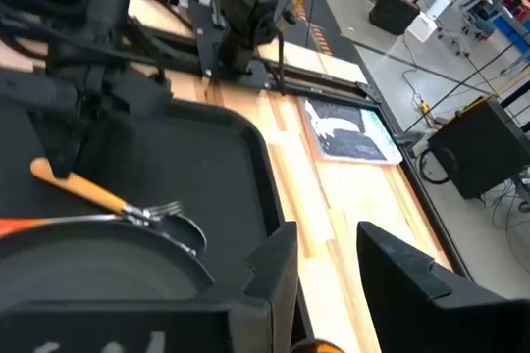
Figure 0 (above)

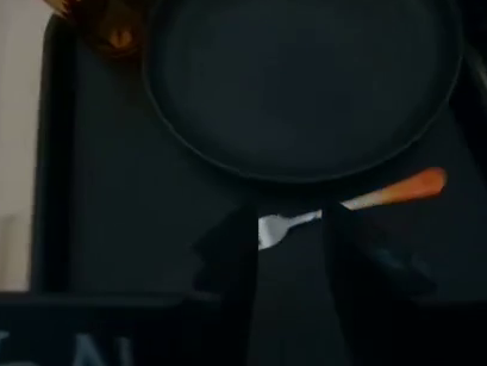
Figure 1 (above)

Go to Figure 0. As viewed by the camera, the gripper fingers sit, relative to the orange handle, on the right.
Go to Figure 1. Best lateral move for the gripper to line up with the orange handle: right.
